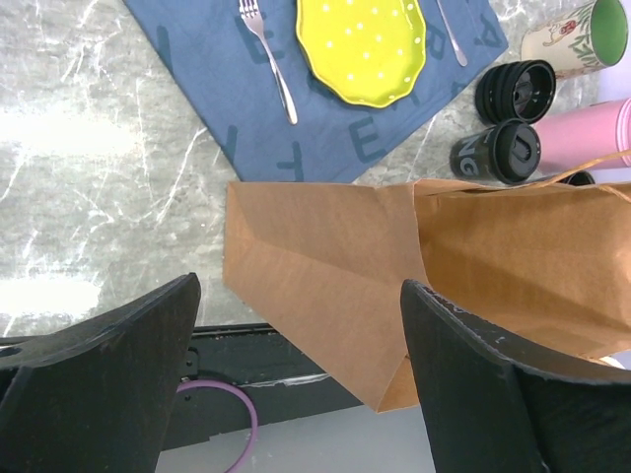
Hey, quick one: is the blue lettered cloth near x=215, y=59 or the yellow plate near x=362, y=44 farther from the gripper's fingertips?
A: the yellow plate
B: the blue lettered cloth
Answer: A
Find the blue lettered cloth near x=215, y=59 in the image. Is the brown paper bag near x=338, y=238 to the right or left of it?
A: left
B: right
Answer: B
Moving 200 mm along the pointing direction, do the gripper's fingertips overshoot the brown paper bag near x=338, y=238?
A: Yes
B: No
Answer: A
